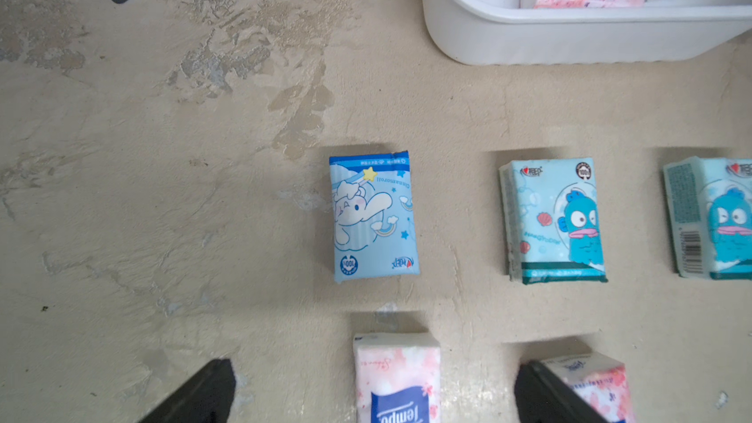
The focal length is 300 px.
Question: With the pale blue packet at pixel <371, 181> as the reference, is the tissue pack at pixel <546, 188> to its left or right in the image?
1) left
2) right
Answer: 2) right

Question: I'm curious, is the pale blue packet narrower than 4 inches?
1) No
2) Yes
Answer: 2) Yes

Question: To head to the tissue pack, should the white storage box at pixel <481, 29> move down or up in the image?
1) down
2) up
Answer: 1) down

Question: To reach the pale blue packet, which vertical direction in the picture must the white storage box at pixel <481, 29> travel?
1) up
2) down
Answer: 2) down

